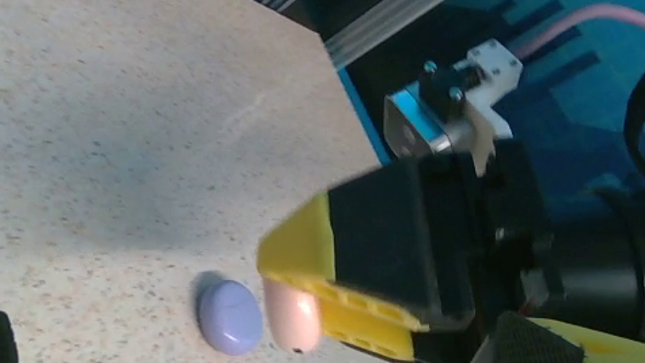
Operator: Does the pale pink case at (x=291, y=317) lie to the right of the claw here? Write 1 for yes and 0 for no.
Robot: 1
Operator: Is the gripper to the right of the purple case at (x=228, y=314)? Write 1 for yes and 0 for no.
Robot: 1
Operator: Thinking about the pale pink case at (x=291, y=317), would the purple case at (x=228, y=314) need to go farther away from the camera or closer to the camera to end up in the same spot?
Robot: Closer
